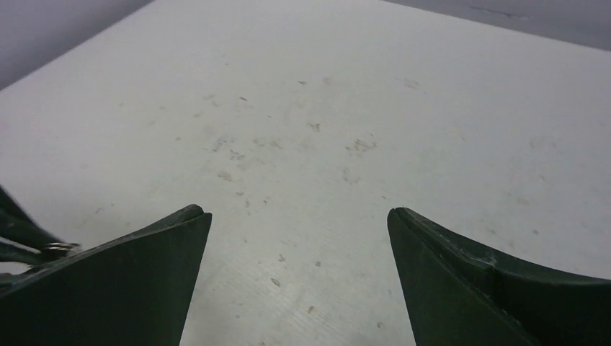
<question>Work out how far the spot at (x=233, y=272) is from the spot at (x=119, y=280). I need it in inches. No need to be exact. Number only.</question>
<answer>10</answer>
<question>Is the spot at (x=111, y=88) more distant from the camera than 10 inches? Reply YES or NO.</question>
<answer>YES.</answer>
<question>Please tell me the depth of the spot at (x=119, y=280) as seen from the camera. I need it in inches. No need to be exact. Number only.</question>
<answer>3</answer>
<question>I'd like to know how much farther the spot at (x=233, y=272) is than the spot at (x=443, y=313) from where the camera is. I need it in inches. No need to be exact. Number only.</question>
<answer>9</answer>
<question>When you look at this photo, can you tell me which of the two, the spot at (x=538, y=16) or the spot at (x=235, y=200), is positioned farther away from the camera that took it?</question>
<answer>spot at (x=538, y=16)</answer>
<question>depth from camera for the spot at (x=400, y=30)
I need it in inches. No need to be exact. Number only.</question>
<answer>21</answer>
